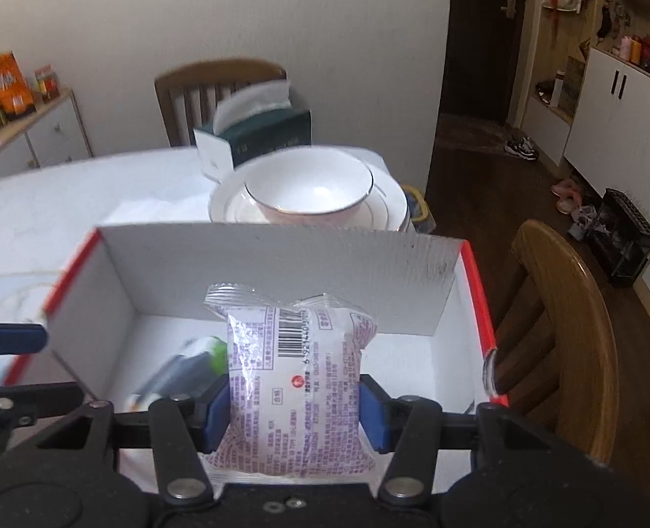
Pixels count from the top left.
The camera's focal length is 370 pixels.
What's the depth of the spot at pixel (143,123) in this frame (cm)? 114.8 cm
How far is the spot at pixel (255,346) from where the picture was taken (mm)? 129 mm
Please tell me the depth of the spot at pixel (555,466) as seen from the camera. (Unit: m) 0.053 m
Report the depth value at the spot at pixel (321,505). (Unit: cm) 4.9 cm
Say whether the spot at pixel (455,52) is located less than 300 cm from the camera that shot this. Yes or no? yes
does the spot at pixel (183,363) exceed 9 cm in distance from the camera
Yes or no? yes
